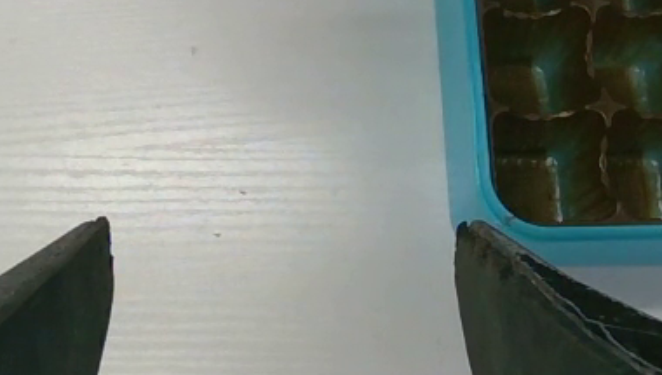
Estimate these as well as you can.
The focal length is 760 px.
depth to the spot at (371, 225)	0.315 meters
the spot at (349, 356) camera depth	0.301 meters
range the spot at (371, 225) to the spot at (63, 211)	0.130 meters
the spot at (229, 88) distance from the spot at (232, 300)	0.093 meters
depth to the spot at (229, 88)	0.329 meters
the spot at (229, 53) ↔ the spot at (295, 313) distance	0.118 meters
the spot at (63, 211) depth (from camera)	0.313 meters
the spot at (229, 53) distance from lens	0.334 meters
